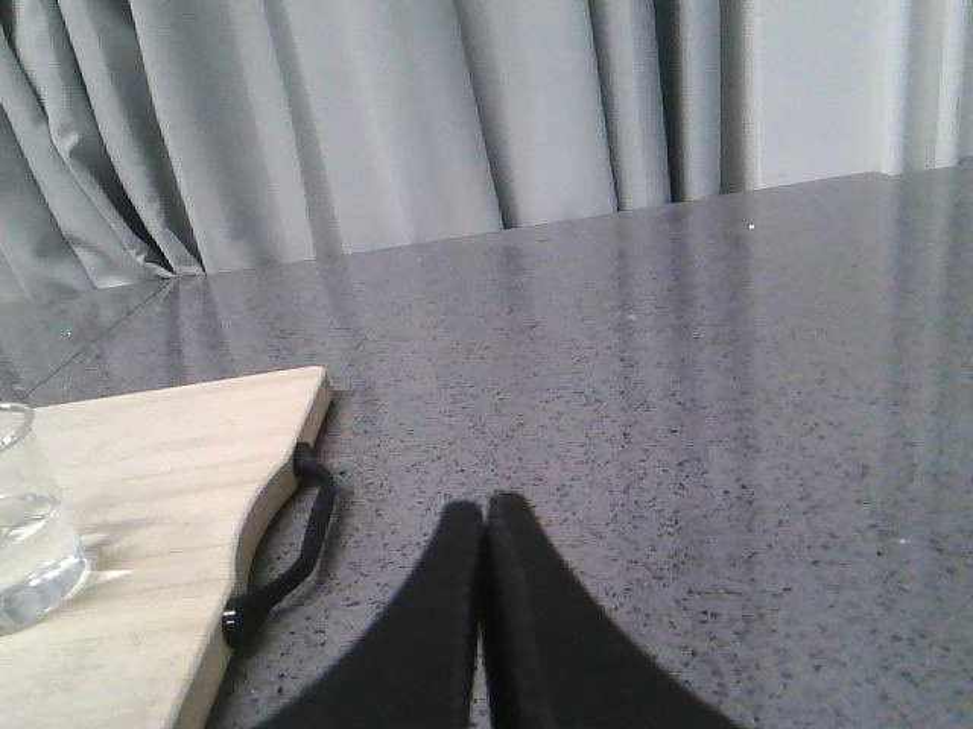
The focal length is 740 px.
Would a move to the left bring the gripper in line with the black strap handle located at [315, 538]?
Yep
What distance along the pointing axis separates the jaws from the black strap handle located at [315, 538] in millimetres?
Approximately 132 millimetres
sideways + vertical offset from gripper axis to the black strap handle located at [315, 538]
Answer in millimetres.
Left: 63 millimetres, down: 89 millimetres
